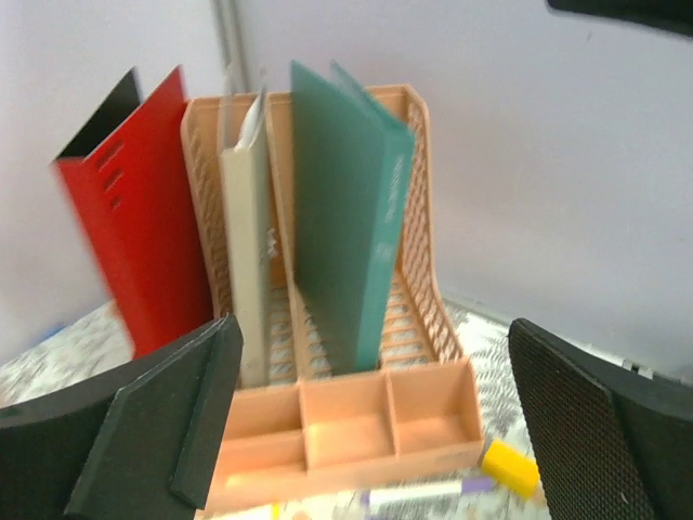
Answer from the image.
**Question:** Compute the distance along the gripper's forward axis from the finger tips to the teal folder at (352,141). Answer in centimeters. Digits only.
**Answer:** 24.3

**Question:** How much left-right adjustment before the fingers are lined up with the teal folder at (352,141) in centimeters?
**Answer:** left by 2.0

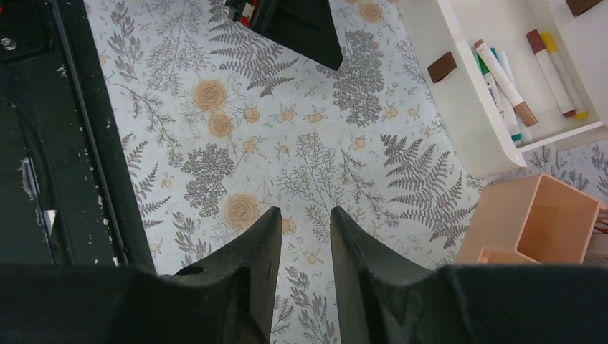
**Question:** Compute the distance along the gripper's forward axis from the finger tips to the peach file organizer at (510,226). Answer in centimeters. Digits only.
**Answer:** 7.3

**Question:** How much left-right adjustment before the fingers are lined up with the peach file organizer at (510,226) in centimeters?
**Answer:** right by 20.0

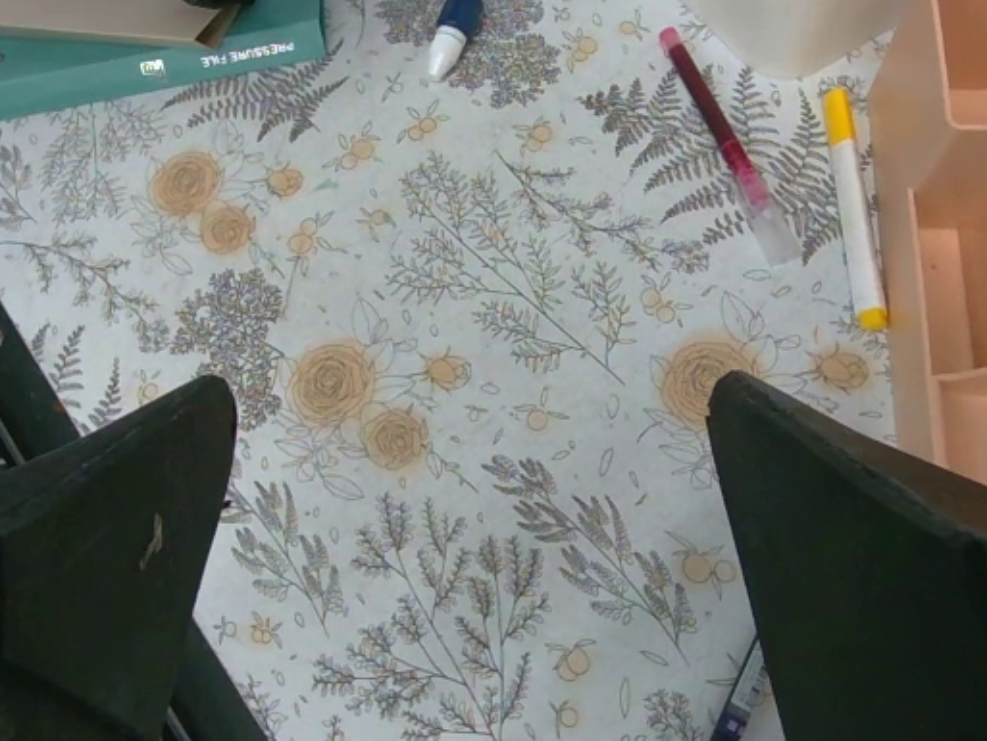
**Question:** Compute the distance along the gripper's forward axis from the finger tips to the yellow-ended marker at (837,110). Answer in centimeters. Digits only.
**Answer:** 23.8

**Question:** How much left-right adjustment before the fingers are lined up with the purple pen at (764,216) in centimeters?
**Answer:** right by 13.4

